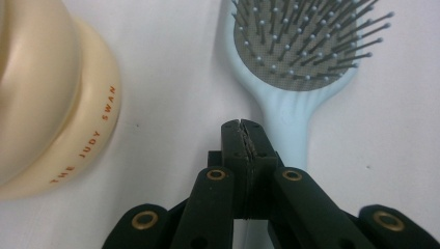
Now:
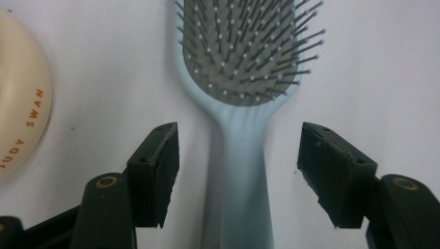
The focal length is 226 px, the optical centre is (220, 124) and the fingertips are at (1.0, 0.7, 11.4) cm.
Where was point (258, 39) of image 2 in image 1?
[316, 16]
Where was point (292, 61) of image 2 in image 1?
[351, 41]
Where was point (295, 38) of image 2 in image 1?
[357, 18]
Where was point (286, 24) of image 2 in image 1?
[349, 1]
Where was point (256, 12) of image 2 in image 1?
out of view
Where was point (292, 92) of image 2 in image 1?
[350, 77]
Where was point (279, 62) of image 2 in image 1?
[337, 41]
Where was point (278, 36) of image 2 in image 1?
[338, 14]
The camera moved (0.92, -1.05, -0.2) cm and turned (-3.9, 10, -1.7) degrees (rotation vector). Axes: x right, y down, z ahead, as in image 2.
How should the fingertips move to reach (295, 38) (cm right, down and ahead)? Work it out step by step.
Match in image 1: (357, 18)
Lens distortion: small
Corrected for the turn = (357, 18) rotated by (3.9, -10, 1.7) degrees = (314, 12)
Parallax in y = 12 - 38 = -26 px
Pixels from centre = 12 - 124 = -112 px
Depth = (focal length × move down - pixels from centre × move ahead) / parallax = (226 × (-1.05) - (-112) × (-0.2)) / (-26) = (-237.3 - 22.4) / (-26) = -259.7 / (-26) = 10.0 cm
Right of the camera = (x - centre x) × depth / focal length = (295 - 220) × 10.0 / 226 = 3.3 cm
Down from the camera = (y - centre y) × depth / focal length = (38 - 124) × 10.0 / 226 = -3.8 cm
From the fingertips = (right, down, depth) - fingertips = (3.3, -3.8, 10.0) - (1.0, 0.7, 11.4) = (2.3, -4.5, -1.4) cm
Between the fingers? no
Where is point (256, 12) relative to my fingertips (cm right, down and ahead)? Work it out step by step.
Match in image 1: out of view, so can't triangulate
Depth ≈ 10.1 cm
Right of the camera = (x - centre x) × depth / focal length = (256 - 220) × 10.1 / 226 = 1.6 cm
Down from the camera = (y - centre y) × depth / focal length = (12 - 124) × 10.1 / 226 = -5.0 cm
From the fingertips = (right, down, depth) - fingertips = (1.6, -5.0, 10.1) - (1.0, 0.7, 11.4) = (0.6, -5.7, -1.3) cm
Between the fingers? no
